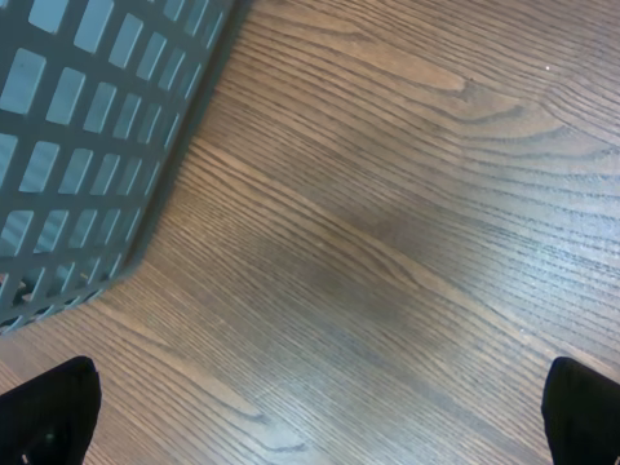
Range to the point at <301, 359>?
roughly 31.6 cm
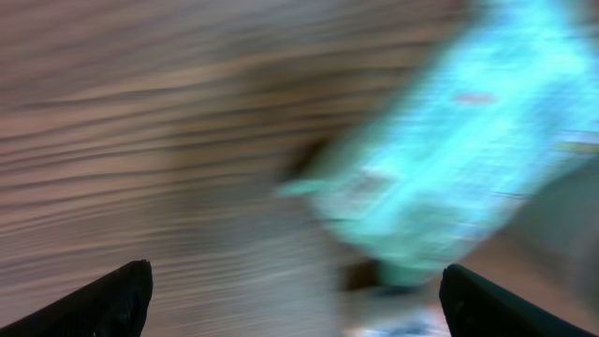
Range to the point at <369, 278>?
roughly 16.6 cm
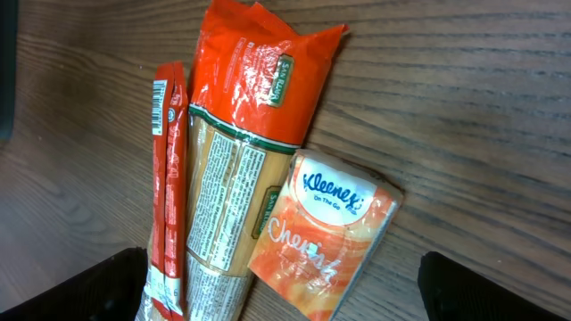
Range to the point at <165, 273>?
roughly 17.2 cm
